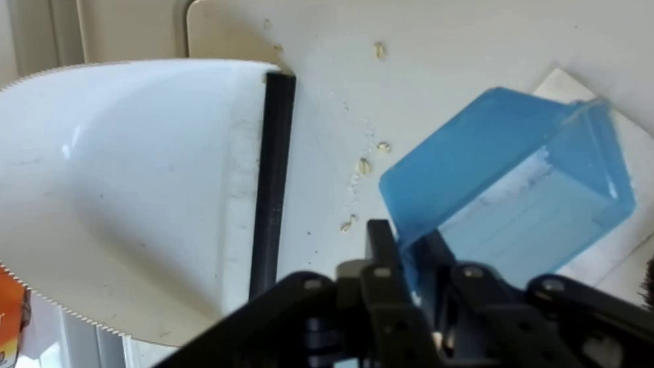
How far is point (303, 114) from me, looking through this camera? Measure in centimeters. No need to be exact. 31
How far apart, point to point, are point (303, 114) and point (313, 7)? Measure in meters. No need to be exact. 0.06
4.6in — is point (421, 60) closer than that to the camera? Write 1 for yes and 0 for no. 0
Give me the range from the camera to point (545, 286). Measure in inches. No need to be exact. 5
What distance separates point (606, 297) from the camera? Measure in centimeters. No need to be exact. 12
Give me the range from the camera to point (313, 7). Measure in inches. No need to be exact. 12
